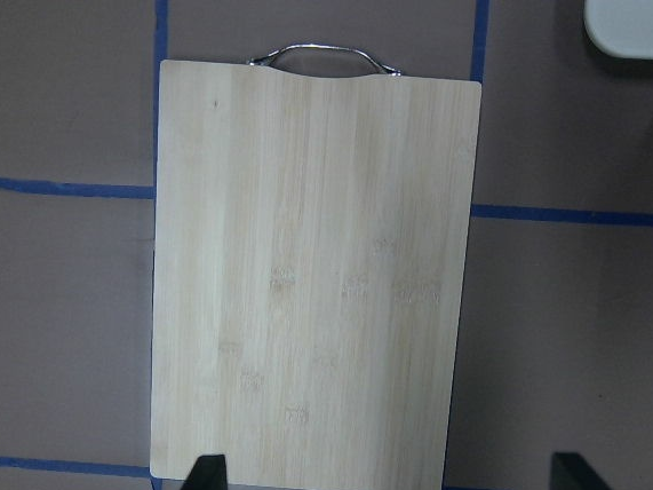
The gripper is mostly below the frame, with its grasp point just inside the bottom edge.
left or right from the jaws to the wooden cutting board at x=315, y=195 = Left.
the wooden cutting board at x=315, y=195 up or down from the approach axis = Up.
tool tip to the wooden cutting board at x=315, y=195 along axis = 0.261 metres.
